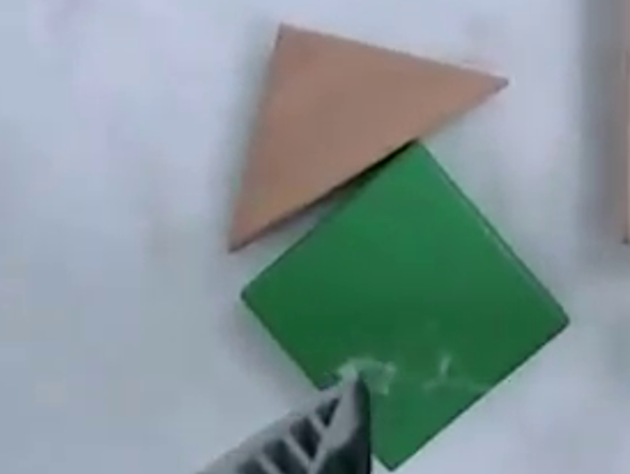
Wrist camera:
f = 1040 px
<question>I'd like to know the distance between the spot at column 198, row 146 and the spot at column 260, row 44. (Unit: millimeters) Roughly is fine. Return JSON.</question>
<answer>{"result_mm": 18}</answer>
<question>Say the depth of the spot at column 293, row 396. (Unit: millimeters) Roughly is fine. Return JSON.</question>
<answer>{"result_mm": 160}</answer>
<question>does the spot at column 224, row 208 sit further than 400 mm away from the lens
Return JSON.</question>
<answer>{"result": false}</answer>
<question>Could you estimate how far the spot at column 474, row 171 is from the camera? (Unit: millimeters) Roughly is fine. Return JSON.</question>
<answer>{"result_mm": 152}</answer>
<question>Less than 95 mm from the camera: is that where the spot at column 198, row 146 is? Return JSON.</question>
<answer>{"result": false}</answer>
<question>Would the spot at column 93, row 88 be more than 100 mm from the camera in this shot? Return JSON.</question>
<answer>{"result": true}</answer>
